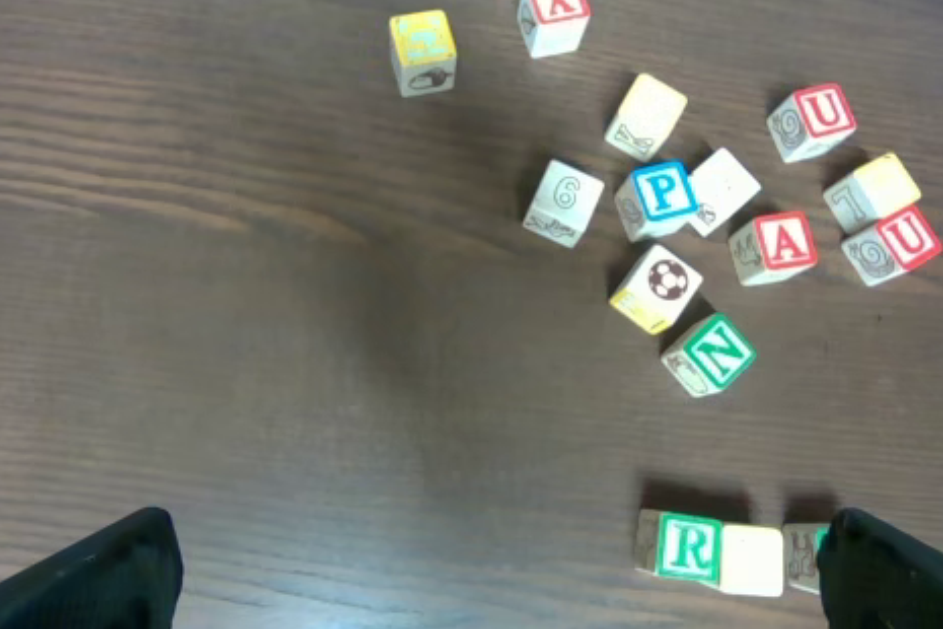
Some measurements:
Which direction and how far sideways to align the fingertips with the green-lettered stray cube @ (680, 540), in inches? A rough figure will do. right by 3 inches
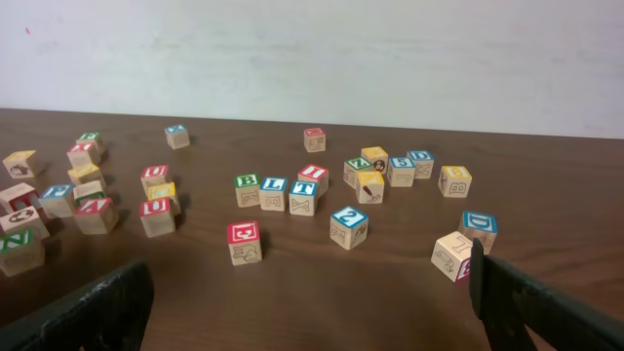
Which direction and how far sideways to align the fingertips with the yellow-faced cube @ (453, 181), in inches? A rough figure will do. right by 7 inches
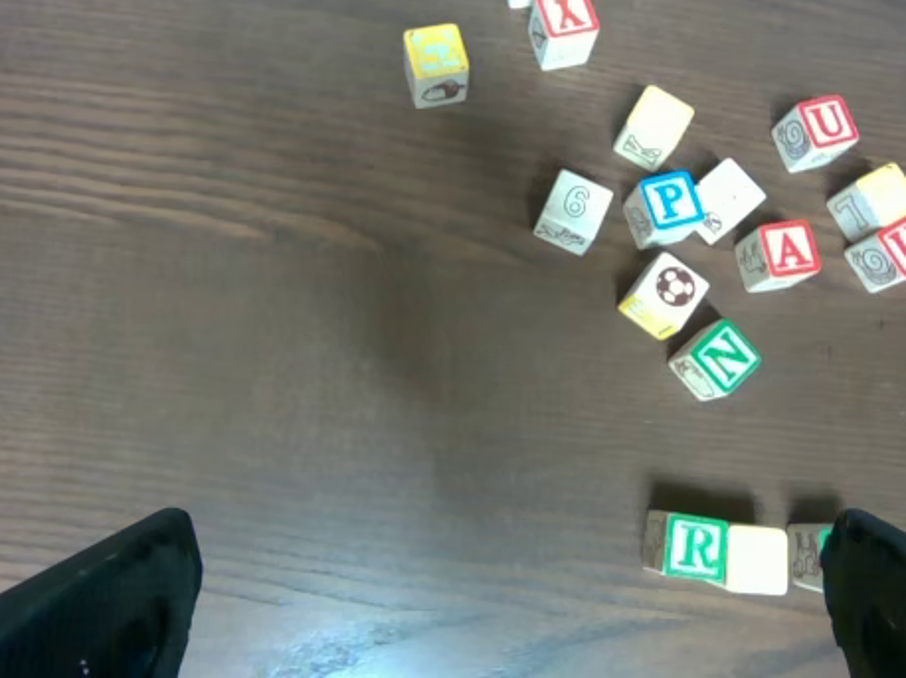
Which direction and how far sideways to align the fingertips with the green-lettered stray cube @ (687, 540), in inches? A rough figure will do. right by 3 inches
